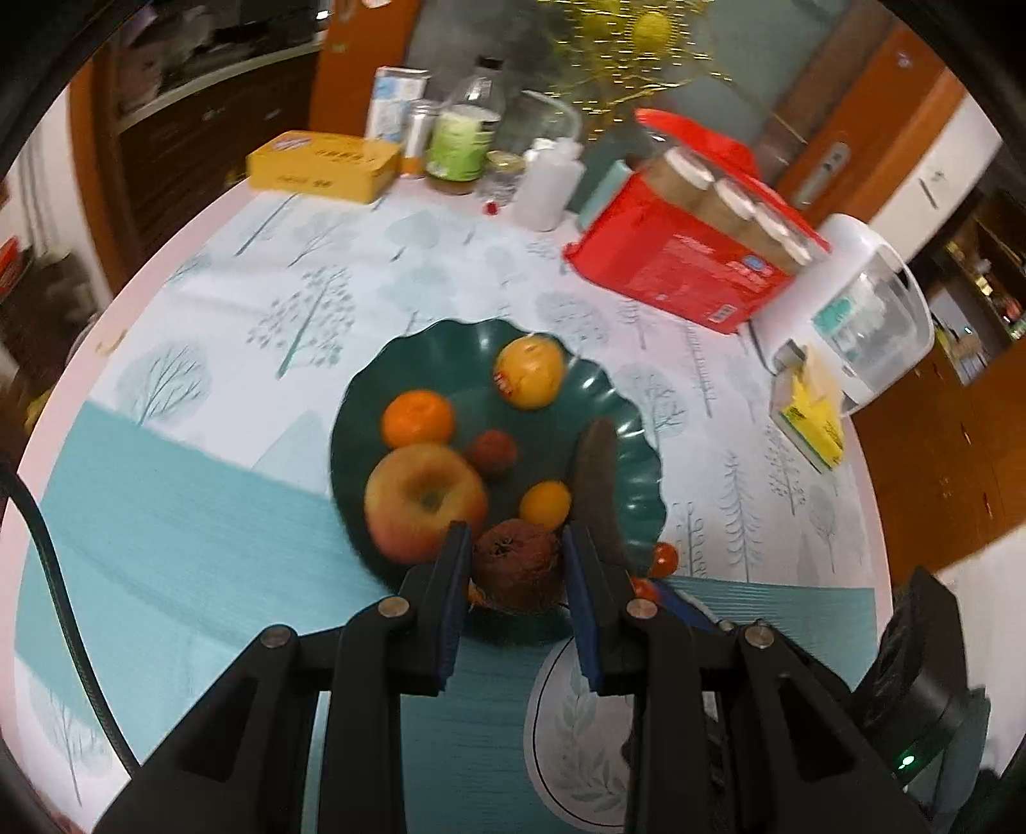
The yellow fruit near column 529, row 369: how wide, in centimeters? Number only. 5.1
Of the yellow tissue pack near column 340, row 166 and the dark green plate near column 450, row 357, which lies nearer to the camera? dark green plate
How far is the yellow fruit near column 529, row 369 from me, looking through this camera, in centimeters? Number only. 27.0
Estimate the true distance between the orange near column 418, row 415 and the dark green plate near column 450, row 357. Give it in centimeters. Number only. 7.8
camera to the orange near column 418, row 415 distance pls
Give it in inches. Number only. 9.3
